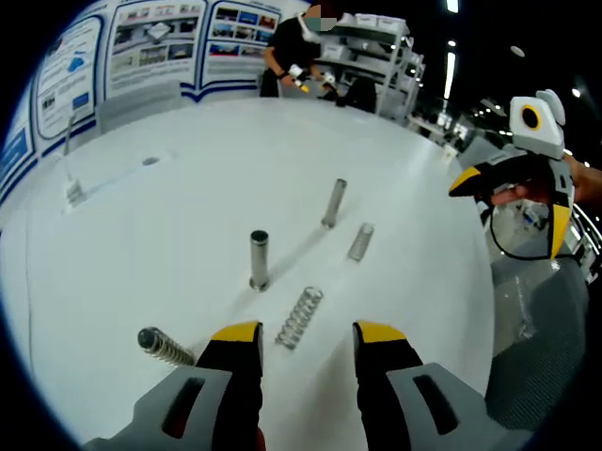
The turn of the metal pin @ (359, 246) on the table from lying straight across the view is 60 degrees.
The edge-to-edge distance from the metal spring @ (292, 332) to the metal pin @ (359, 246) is 5.3 cm.
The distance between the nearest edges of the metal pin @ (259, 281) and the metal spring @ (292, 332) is 2.7 cm.
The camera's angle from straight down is 49 degrees.
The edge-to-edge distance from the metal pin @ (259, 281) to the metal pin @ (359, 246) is 8.7 cm.
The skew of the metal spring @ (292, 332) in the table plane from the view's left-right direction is 63 degrees.
